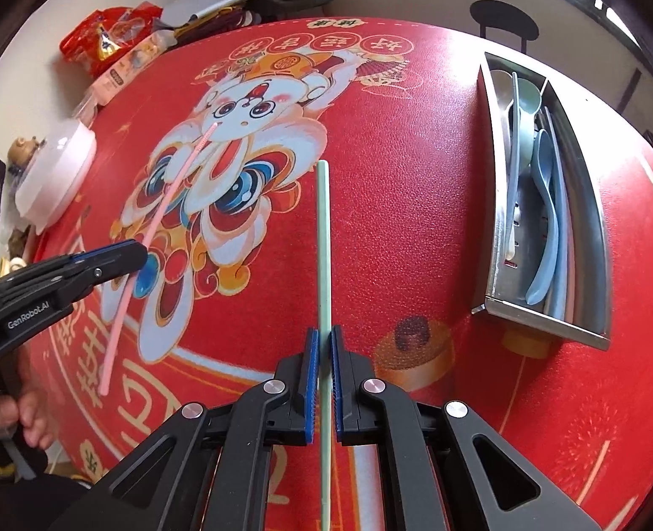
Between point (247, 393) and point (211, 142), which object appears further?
point (211, 142)

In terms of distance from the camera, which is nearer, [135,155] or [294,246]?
[294,246]

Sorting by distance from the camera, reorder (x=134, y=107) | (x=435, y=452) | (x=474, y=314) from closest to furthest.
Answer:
(x=435, y=452) → (x=474, y=314) → (x=134, y=107)

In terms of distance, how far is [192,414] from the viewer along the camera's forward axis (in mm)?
61

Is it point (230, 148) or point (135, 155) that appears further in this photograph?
point (135, 155)

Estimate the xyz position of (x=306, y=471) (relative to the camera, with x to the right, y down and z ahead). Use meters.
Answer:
(-0.011, 0.120, 0.118)

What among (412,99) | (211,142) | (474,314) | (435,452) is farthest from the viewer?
(211,142)

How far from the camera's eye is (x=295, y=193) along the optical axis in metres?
0.181

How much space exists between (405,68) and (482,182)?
0.568 feet

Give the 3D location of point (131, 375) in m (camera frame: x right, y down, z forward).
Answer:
(-0.159, 0.087, 0.154)

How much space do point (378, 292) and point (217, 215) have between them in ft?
0.433

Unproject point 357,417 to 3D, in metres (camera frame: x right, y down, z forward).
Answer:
(0.009, 0.045, 0.068)

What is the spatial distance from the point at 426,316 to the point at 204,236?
6.43 inches

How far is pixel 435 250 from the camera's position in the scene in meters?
0.151

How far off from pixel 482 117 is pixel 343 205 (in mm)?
166

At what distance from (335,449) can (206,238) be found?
0.167 metres

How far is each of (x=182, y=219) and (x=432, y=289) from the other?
0.642 ft

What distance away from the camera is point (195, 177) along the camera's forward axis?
208 millimetres

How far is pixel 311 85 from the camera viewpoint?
0.750 ft

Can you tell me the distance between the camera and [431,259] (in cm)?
14.9

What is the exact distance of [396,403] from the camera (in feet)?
0.224

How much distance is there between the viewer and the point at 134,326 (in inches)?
6.62

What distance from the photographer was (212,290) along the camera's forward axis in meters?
0.166
